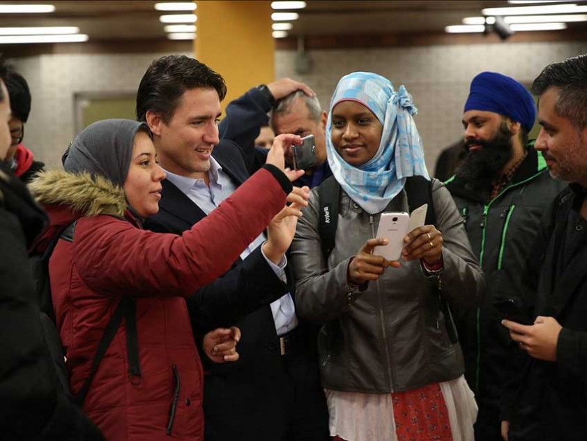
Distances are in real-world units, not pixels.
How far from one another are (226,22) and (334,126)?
13.8 feet

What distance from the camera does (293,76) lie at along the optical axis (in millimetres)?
11500

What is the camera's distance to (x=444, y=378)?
9.36 ft

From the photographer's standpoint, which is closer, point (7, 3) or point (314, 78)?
point (7, 3)

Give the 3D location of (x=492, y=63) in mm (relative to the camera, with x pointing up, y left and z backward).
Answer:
(2420, -3063, -11500)

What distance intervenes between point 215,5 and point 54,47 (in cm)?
539

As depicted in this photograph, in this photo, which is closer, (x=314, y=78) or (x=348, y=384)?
(x=348, y=384)

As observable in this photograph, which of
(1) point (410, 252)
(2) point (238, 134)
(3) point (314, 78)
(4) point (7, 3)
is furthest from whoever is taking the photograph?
(3) point (314, 78)

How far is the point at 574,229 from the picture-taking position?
2580 mm

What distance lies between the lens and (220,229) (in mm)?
2109

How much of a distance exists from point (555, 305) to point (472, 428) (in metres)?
0.69

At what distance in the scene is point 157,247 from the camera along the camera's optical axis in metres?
2.12

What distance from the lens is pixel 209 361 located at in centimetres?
267

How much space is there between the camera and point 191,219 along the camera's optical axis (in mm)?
2734

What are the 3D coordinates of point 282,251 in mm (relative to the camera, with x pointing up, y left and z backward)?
(-103, 36, -2488)

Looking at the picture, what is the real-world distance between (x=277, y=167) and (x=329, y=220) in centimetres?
75

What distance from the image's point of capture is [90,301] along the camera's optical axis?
2205 millimetres

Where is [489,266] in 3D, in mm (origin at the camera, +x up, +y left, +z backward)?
(-222, -938, -3582)

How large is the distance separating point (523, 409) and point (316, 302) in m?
0.83

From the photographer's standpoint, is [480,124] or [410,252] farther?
[480,124]

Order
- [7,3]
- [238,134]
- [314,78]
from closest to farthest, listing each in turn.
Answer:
[238,134] → [7,3] → [314,78]

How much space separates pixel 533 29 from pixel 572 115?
9393 mm

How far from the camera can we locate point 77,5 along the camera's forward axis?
8.95 meters
